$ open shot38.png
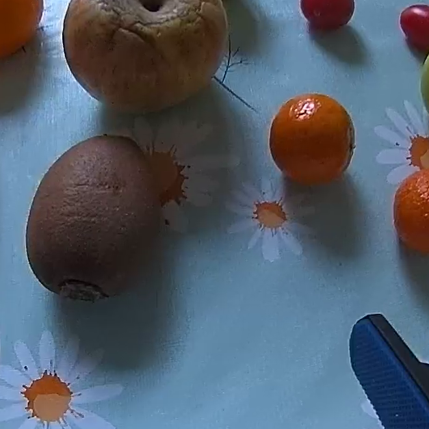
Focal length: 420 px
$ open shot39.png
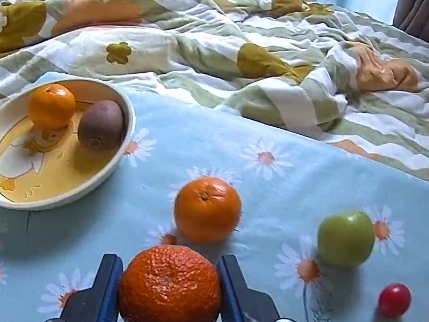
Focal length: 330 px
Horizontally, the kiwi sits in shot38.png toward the left.
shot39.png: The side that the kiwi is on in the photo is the left.
